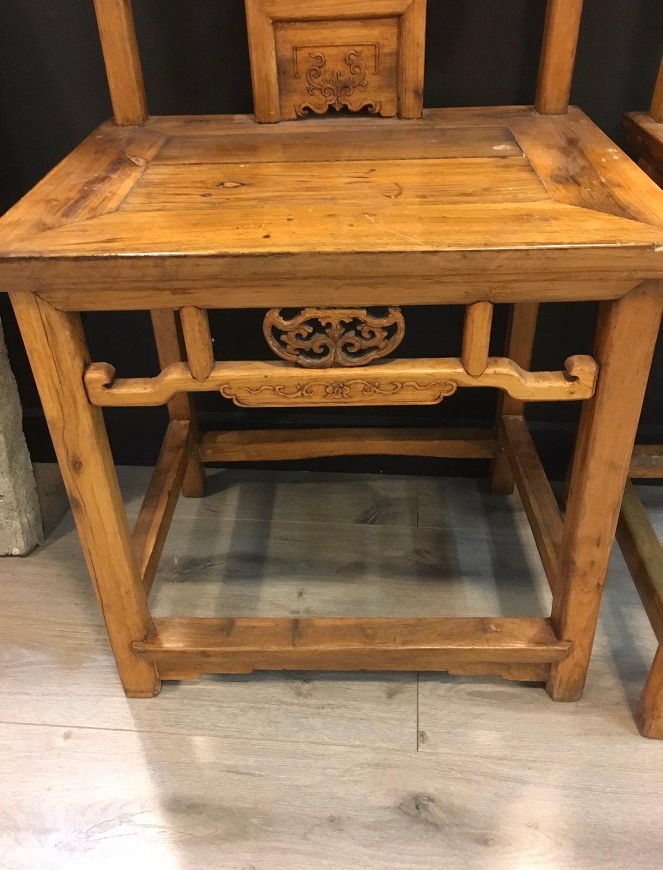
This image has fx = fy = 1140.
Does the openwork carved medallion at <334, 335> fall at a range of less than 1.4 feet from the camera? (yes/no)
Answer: No
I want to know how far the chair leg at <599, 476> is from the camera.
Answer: 3.6 feet
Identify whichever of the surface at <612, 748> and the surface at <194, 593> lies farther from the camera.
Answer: The surface at <194, 593>
